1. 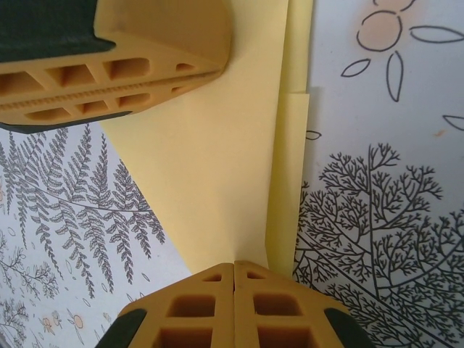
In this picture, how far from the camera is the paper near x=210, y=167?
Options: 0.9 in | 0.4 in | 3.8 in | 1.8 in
3.8 in
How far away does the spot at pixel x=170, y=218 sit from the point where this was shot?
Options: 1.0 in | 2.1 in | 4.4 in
4.4 in
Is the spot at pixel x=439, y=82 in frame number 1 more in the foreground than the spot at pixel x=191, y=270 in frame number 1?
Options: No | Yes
Yes
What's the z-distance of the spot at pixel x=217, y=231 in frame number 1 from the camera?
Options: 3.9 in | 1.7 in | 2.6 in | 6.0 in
3.9 in
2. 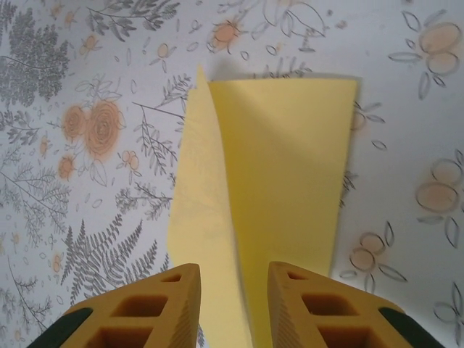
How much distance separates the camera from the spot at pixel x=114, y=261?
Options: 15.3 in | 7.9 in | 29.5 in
7.9 in
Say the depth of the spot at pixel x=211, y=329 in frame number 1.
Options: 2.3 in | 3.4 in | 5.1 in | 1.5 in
2.3 in
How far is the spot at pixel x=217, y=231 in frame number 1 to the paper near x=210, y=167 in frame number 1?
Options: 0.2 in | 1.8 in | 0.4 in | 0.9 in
0.9 in
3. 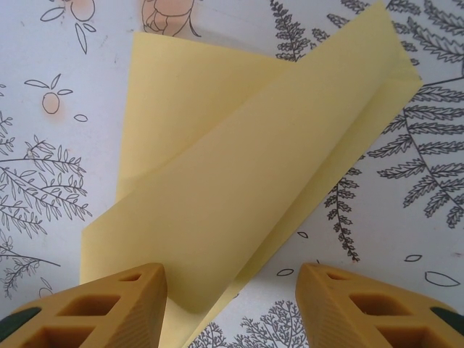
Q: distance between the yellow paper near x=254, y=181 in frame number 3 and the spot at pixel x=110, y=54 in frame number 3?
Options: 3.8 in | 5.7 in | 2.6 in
2.6 in
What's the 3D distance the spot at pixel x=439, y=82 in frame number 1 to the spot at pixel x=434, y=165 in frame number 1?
0.7 in
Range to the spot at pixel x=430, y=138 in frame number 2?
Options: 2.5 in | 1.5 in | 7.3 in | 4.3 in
4.3 in
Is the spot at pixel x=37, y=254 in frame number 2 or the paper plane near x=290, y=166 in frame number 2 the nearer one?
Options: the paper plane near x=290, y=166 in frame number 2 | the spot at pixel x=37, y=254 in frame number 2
the paper plane near x=290, y=166 in frame number 2
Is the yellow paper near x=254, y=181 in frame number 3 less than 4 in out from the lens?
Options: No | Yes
Yes
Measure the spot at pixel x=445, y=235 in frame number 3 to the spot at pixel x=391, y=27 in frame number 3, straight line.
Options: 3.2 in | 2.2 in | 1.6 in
2.2 in
